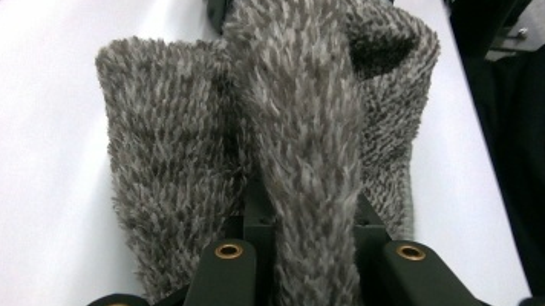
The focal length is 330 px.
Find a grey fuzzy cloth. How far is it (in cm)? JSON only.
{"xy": [287, 103], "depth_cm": 7.5}
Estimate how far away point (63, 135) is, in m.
0.156
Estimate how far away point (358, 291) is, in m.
0.073
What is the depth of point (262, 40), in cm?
7.8
